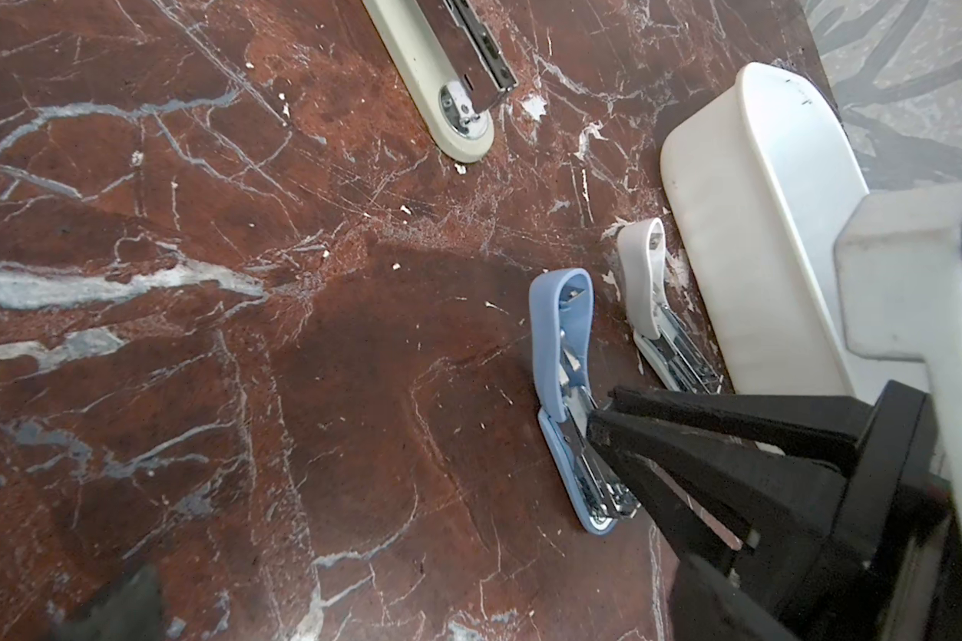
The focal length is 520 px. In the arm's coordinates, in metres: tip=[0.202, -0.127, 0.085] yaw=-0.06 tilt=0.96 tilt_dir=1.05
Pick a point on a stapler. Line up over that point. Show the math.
Stapler: pixel (434, 34)
Where the gripper would land: (267, 555)
Offset right in the image ≈ 0.049 m
Offset up in the image ≈ 0.198 m
Image right, in the arm's axes = (cos(yaw), sin(yaw)) = (cos(-0.06), sin(-0.06)) = (0.998, -0.060)
Image up, in the arm's axes = (-sin(yaw), cos(yaw)) = (0.060, 0.998)
Move = offset right × image right + offset up × image up = 0.049 × (0.998, -0.060) + 0.198 × (0.060, 0.998) = (0.061, 0.195) m
New position = tip + move = (0.202, -0.127) + (0.061, 0.195) = (0.263, 0.068) m
Distance to move = √(0.061² + 0.195²) = 0.204 m
Lined up before the move (within 0.02 m)? 0.204 ≥ 0.02, so no
